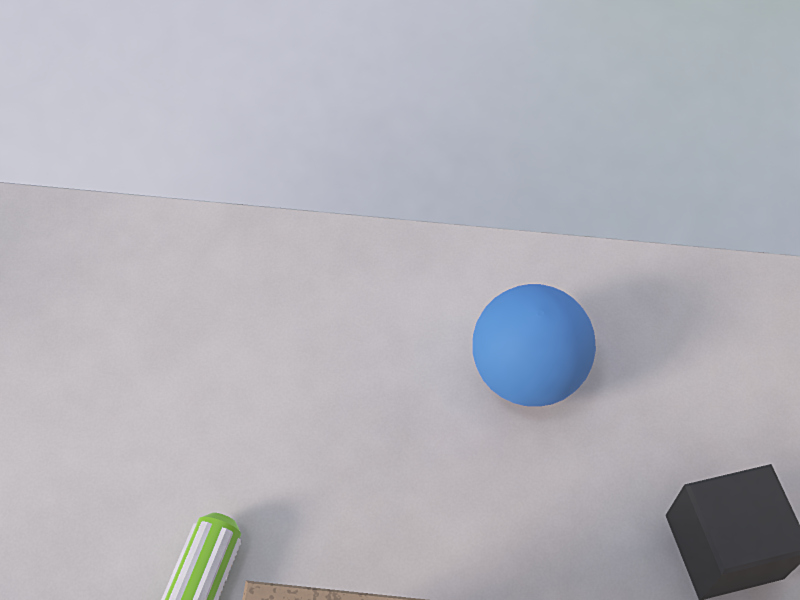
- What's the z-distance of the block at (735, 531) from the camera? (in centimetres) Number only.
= 31.8
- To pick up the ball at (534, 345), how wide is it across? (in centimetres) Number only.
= 4.1
